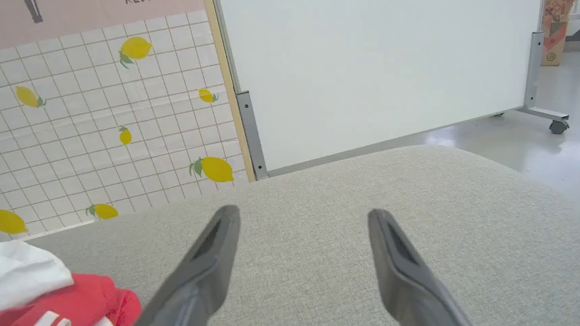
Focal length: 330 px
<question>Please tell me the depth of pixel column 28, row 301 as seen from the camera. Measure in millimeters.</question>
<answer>218 mm</answer>
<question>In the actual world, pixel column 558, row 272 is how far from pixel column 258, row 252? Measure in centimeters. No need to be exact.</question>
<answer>24 cm</answer>
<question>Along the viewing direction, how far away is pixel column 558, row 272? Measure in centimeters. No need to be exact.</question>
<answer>23 cm</answer>
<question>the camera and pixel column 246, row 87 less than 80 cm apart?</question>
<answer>No</answer>
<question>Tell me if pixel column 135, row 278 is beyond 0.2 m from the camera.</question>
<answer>Yes</answer>
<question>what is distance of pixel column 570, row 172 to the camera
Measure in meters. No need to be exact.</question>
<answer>1.04 m</answer>
